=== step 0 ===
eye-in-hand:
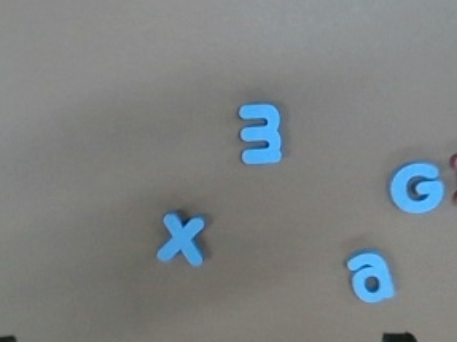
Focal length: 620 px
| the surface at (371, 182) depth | 39.3cm. |
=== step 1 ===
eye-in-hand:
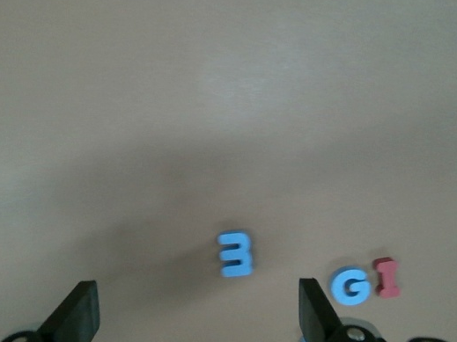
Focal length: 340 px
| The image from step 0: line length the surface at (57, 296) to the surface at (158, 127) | 13.7cm. |
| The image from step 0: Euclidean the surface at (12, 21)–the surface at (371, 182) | 25.0cm. |
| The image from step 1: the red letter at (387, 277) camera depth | 29.0cm. |
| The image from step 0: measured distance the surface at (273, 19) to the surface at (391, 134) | 10.3cm. |
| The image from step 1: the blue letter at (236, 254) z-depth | 28.0cm. |
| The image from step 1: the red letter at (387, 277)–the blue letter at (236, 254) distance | 12.9cm. |
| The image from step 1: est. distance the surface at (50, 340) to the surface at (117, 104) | 18.8cm. |
